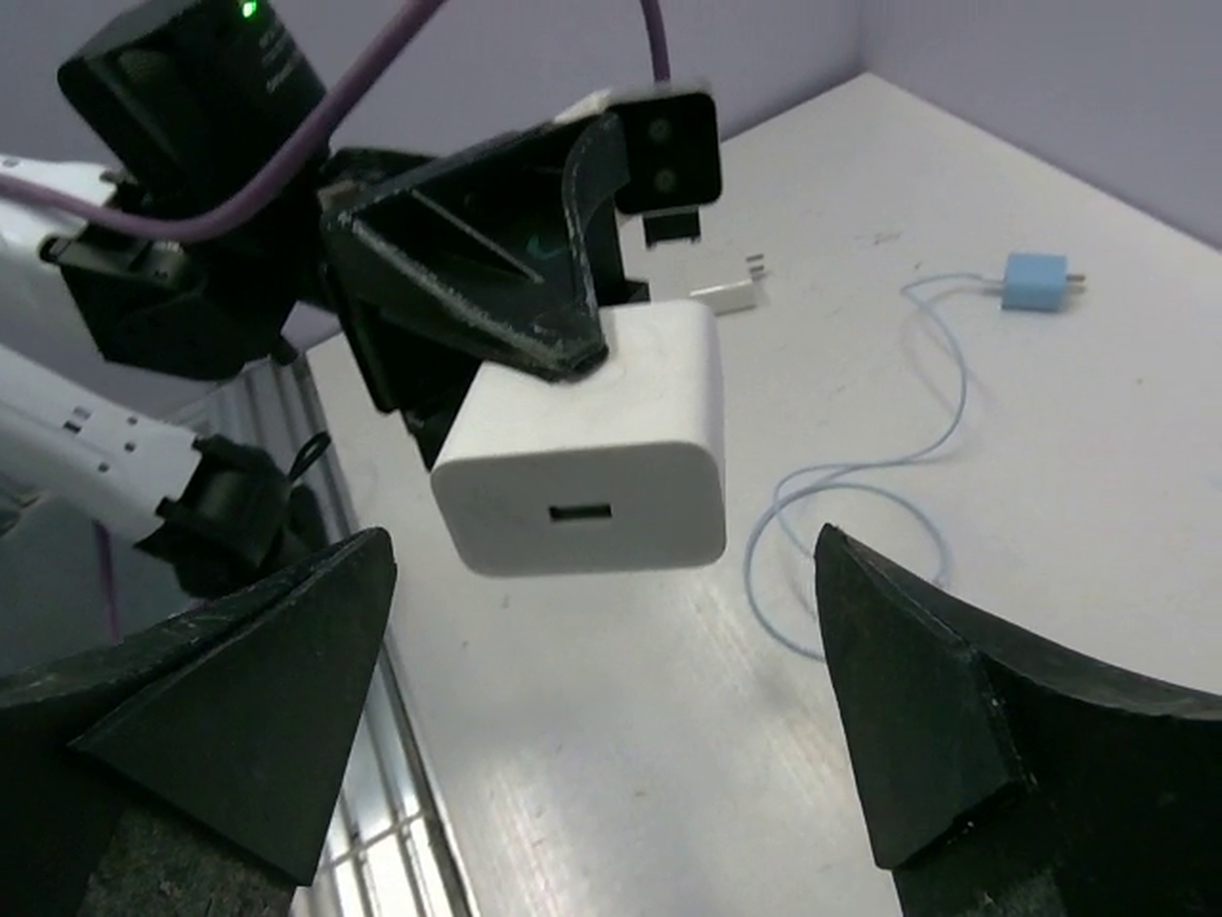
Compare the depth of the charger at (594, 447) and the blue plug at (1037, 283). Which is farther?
The blue plug is deeper.
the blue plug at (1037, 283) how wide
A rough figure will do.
Around 4 centimetres across.
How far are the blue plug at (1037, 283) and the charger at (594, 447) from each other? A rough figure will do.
Close to 56 centimetres.
